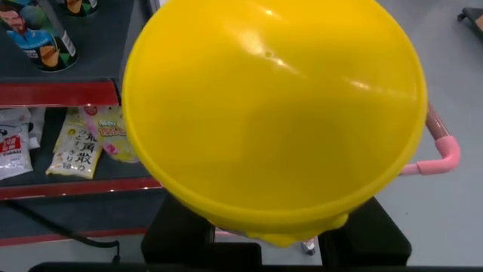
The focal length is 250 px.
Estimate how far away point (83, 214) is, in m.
1.046
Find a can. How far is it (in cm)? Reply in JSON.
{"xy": [35, 31], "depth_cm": 34.5}
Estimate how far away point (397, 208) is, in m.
1.315
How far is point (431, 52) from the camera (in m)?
1.980
